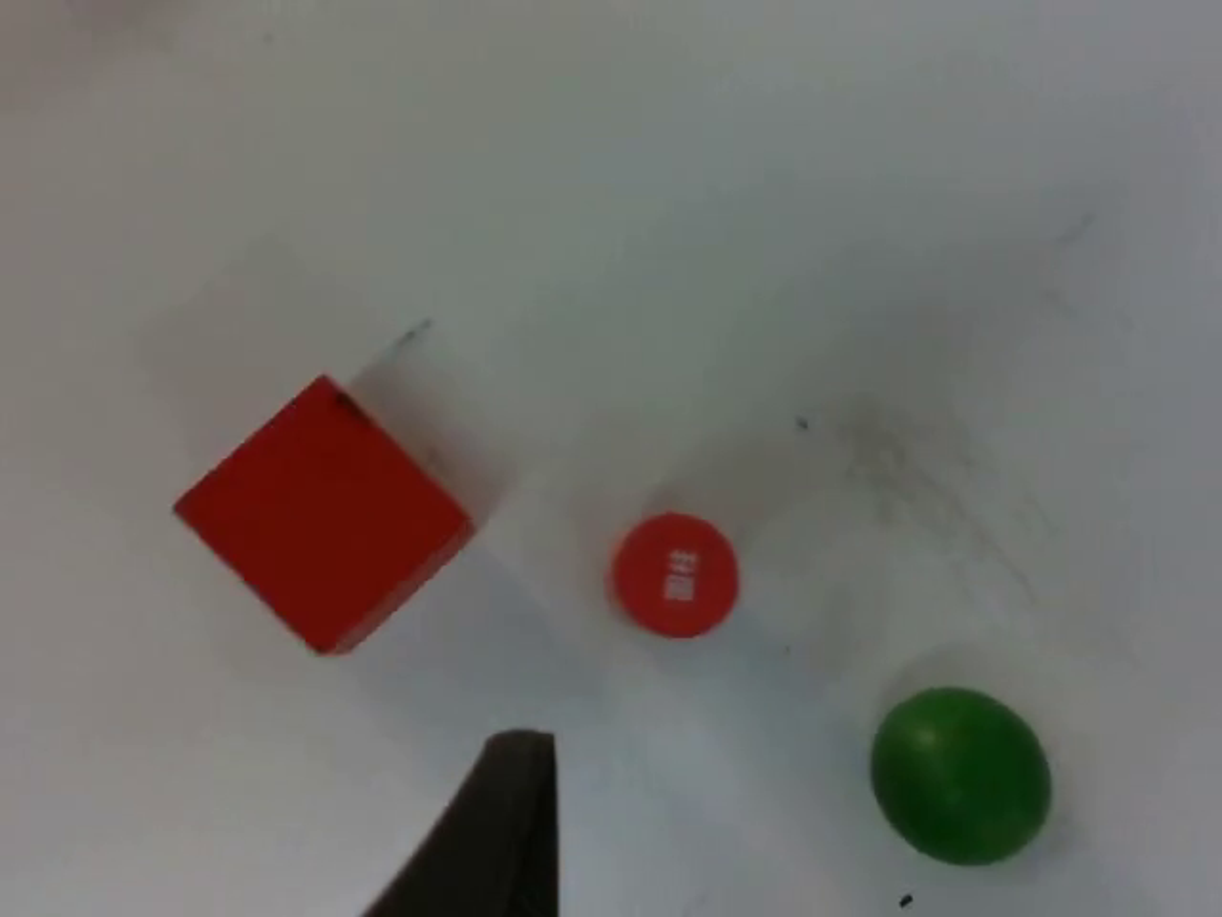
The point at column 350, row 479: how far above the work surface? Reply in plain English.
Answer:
Its height is 5.1 cm.
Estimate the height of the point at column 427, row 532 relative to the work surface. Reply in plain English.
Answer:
It's 5.0 cm up.
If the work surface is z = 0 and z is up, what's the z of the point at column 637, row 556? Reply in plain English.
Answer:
It's 6.0 cm up.
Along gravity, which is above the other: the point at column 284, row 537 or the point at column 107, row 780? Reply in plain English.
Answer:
It's the point at column 284, row 537.
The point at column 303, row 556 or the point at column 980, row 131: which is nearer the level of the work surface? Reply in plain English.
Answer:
It's the point at column 980, row 131.
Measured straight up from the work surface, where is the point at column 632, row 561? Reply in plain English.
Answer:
It's 6.0 cm up.
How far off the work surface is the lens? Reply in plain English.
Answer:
It's 31.7 cm up.
